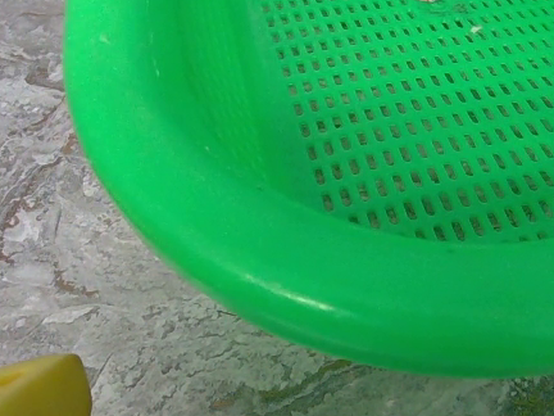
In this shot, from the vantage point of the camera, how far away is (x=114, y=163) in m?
0.07

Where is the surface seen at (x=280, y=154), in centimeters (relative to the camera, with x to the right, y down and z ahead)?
(0.2, -2.0, 18.7)

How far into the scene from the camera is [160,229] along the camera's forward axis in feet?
0.22

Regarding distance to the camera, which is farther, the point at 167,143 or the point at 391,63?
the point at 391,63

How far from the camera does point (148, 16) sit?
0.294 ft

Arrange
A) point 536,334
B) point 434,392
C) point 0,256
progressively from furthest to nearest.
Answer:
point 0,256 > point 434,392 > point 536,334

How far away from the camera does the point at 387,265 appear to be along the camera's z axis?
0.06 meters

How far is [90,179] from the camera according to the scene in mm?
195

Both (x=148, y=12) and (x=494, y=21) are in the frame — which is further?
(x=494, y=21)

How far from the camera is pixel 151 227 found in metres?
0.07

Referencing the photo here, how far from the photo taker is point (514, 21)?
0.22 metres

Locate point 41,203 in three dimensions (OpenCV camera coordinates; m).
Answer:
(-0.084, -0.002, 0.189)

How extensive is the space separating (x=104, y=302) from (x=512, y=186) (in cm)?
14.5

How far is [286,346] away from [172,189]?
0.316 ft

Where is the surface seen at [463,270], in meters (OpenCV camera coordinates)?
(0.023, 0.008, 0.059)

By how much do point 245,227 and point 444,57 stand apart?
0.592ft

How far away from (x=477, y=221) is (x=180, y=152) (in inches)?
5.00

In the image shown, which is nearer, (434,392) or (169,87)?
(169,87)

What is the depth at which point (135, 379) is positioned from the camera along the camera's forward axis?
0.495 ft

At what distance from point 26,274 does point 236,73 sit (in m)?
0.10

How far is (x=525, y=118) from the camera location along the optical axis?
0.19 metres

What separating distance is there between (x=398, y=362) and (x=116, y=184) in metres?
0.04

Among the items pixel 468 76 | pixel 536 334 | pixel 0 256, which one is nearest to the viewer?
pixel 536 334
